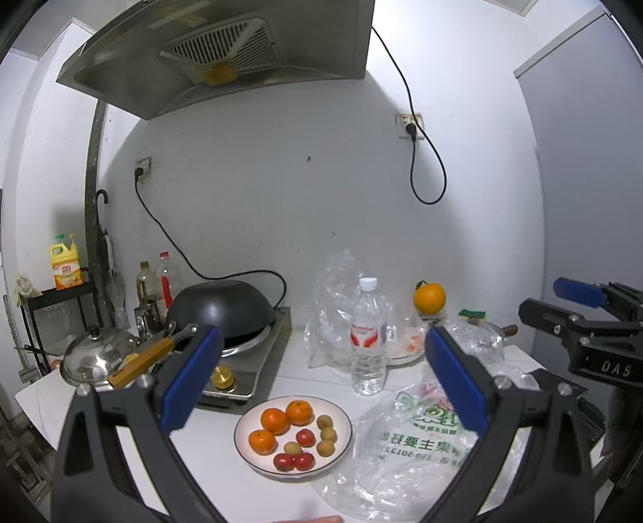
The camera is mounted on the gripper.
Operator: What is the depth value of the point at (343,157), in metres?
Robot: 0.727 metres.
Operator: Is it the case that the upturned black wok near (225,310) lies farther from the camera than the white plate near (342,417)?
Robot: Yes.
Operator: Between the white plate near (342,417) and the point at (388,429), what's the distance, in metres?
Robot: 0.079 metres.
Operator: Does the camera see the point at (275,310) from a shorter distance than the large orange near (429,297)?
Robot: No.
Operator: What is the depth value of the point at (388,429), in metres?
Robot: 0.327 metres.
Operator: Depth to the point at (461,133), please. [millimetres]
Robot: 681 millimetres.
